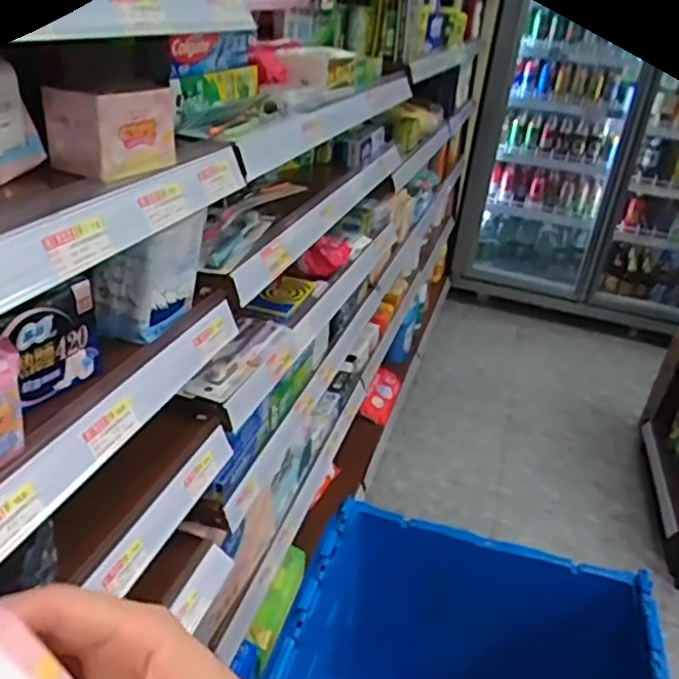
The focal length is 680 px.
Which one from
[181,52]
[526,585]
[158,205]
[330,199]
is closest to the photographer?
[158,205]

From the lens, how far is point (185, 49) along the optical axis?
0.723 meters

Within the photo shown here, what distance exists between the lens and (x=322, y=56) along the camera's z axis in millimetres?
1000

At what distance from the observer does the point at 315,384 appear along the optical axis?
4.362ft

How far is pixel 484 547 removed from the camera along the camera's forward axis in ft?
3.123

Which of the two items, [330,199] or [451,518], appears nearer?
[330,199]

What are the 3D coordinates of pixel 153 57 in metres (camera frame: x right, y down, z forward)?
(-0.193, -0.292, 0.710)

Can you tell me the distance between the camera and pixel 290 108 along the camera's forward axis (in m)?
0.890

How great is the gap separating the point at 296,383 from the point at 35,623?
3.247 ft

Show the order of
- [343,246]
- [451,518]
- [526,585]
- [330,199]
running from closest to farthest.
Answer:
[526,585] < [330,199] < [343,246] < [451,518]

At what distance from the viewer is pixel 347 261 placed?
1.323m

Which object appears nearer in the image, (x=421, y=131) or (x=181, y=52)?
(x=181, y=52)

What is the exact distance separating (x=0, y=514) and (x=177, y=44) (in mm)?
490

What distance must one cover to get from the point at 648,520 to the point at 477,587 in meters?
1.509

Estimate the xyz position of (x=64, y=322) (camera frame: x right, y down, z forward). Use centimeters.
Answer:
(-22.5, -1.4, 55.7)

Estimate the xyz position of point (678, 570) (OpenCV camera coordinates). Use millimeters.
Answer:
(1005, 686, 2026)

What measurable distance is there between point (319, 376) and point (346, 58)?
0.585 meters

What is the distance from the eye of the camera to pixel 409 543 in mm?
994

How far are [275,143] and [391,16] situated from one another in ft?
2.790

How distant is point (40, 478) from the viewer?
51.0cm

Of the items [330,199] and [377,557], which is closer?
[377,557]

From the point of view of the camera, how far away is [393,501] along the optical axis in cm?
236.8

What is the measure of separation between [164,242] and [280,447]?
72.8cm
